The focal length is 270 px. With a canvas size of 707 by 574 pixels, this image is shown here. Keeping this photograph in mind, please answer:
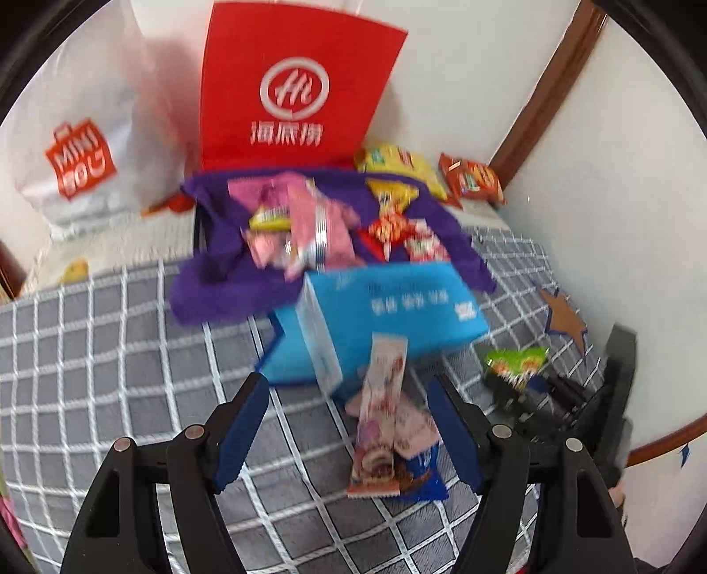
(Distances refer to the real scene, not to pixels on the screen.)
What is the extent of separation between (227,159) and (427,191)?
30.5 centimetres

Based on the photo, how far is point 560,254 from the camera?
51.0 cm

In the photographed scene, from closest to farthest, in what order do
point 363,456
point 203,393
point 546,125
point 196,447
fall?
point 196,447 < point 363,456 < point 203,393 < point 546,125

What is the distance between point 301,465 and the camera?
0.172m

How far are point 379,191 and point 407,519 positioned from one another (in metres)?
0.374

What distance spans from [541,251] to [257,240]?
24.02 inches

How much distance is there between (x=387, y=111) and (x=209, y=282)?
0.440 metres

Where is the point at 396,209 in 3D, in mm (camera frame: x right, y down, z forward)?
(62, -126, 332)

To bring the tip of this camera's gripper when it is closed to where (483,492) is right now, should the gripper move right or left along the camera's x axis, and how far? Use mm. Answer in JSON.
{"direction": "right", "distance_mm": 38}

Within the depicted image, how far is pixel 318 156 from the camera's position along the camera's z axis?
1.114ft

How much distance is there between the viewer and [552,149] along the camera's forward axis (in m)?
0.446

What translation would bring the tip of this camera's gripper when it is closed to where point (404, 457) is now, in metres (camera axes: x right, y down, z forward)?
(0.040, 0.073, 0.039)

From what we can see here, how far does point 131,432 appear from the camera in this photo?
0.141m

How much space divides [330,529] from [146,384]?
0.587 feet

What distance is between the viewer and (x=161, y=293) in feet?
0.691

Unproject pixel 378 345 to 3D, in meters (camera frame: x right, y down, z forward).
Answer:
(0.019, 0.024, 0.167)

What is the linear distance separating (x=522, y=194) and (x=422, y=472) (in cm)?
71.3

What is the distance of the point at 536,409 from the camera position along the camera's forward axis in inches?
7.29

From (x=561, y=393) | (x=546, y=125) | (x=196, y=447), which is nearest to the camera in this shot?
(x=196, y=447)

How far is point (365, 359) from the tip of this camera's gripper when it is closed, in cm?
5.0

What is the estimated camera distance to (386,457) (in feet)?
0.521

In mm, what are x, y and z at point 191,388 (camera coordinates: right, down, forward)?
(-124, 65, 181)

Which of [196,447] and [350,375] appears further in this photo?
[350,375]

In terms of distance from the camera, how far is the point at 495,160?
22.84 inches

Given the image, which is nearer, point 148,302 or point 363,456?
point 363,456

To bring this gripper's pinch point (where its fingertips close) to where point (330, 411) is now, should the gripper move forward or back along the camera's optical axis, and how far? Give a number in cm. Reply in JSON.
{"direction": "forward", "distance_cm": 7.5}
